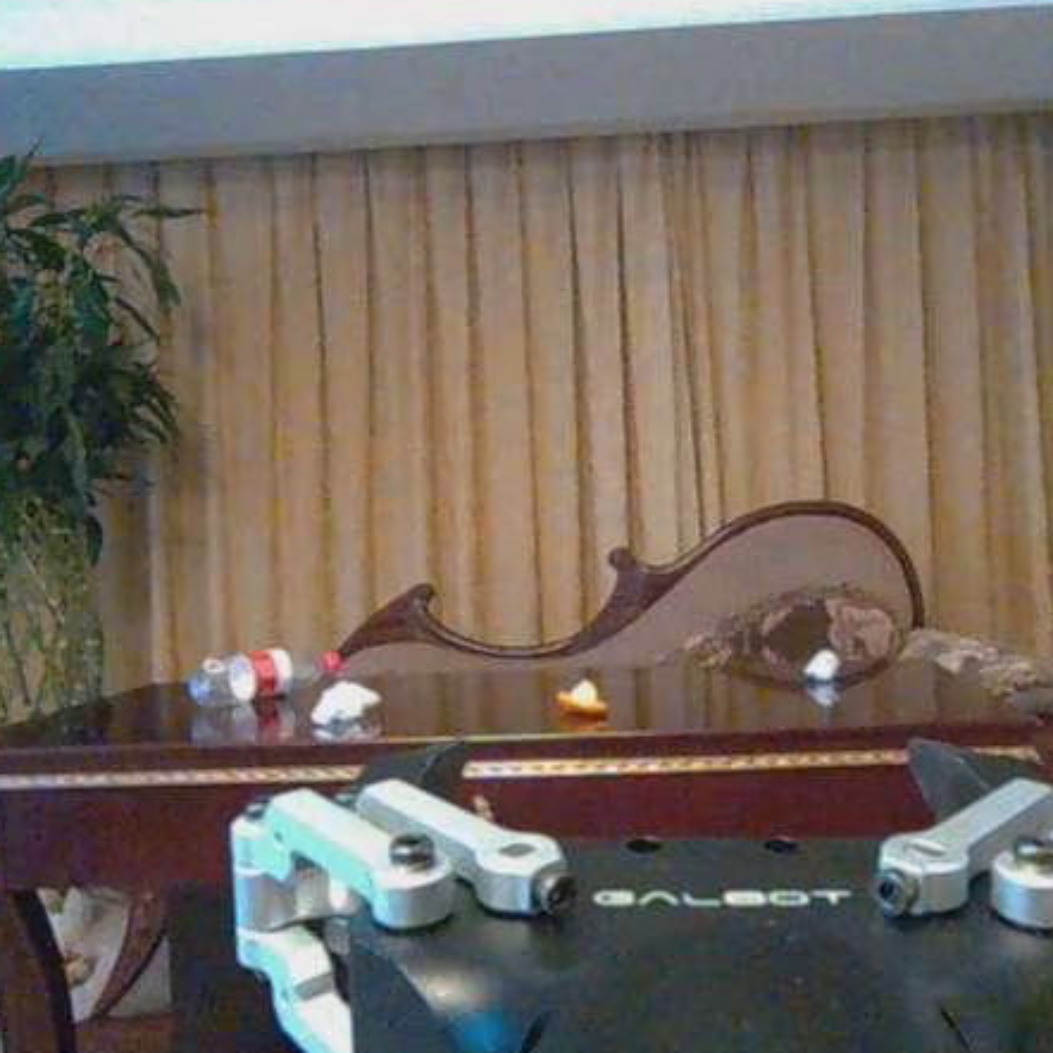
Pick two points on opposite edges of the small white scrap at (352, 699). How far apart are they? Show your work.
True size ≈ 7.1 cm
Edges: (315, 707), (376, 695)
Apparent size = sqrt((376 - 315)^2 + (707 - 695)^2) = 62 px
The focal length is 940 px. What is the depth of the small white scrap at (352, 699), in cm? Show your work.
Distance = focal length * true size / apparent size = 940 * 7.1 / 62 = 107.6 cm
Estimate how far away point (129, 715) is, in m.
1.15
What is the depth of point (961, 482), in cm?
309.5
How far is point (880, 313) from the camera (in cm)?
310.6
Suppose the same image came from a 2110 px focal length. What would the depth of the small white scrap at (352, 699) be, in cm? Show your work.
Distance = focal length * true size / apparent size = 2110 * 7.1 / 62 = 241.6 cm
